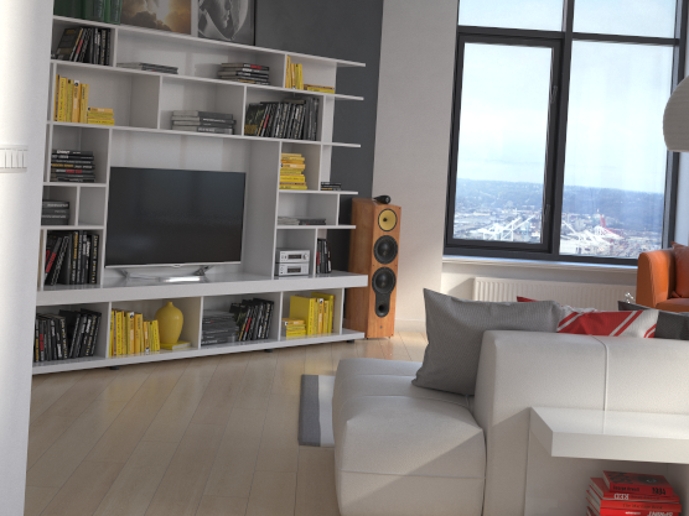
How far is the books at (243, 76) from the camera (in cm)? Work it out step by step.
Endpoints: (217, 74), (268, 78)
Physical span ≈ 35.3 cm
Span in the image = √((268 − 217)² + (78 − 74)²) = 51 px
Focal length ≈ 1100 px
Depth = focal length × physical span ÷ span in the image = 1100 × 35.3 ÷ 51 = 761.4 cm
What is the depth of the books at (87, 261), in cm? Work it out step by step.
Endpoints: (88, 232), (85, 283)
Physical span ≈ 30.8 cm
Span in the image = √((88 − 85)² + (283 − 232)²) = 51 px
Depth = focal length × physical span ÷ span in the image = 1100 × 30.8 ÷ 51 = 664.3 cm
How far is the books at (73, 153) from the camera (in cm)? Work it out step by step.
Endpoints: (52, 152), (94, 154)
Physical span ≈ 25.0 cm
Span in the image = √((94 − 52)² + (154 − 152)²) = 42 px
Depth = focal length × physical span ÷ span in the image = 1100 × 25.0 ÷ 42 = 654.8 cm
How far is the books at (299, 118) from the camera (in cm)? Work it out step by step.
Endpoints: (306, 96), (306, 139)
Physical span ≈ 31.5 cm
Span in the image = 139 − 96 = 43 px
Depth = focal length × physical span ÷ span in the image = 1100 × 31.5 ÷ 43 = 805.8 cm
